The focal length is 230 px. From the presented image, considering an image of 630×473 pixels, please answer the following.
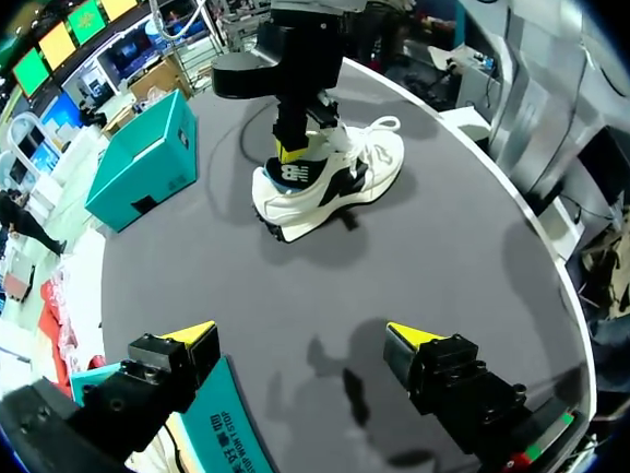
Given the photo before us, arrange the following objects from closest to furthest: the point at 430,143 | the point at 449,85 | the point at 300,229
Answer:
1. the point at 300,229
2. the point at 430,143
3. the point at 449,85

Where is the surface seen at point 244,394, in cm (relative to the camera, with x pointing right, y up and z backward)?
(-10.4, -23.3, -27.1)

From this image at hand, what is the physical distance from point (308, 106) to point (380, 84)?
22.79 inches

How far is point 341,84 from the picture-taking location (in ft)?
2.020

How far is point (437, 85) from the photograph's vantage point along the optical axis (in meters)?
1.836

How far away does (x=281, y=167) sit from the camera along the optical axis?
30.2 centimetres

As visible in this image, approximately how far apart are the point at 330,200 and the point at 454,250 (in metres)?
0.219

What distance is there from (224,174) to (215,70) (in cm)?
36.9

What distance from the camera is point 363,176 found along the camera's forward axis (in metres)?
0.353

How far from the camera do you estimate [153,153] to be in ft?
1.240

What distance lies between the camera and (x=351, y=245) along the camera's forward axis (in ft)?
1.178

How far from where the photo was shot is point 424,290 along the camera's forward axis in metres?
0.307

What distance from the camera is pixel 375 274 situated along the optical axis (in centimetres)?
33.1

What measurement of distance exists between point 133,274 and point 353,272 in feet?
1.555

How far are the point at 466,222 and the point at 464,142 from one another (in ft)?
0.778

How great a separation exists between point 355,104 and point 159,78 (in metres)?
3.120

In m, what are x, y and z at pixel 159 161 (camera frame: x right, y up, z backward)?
(-0.335, 0.167, -0.401)

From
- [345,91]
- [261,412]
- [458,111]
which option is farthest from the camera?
[458,111]

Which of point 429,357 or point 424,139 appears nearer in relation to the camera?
point 429,357

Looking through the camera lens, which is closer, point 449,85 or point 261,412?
point 261,412

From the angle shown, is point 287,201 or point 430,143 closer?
point 287,201

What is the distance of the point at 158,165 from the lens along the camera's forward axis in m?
0.408

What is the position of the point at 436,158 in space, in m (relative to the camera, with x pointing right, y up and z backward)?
(0.254, 0.164, -0.418)
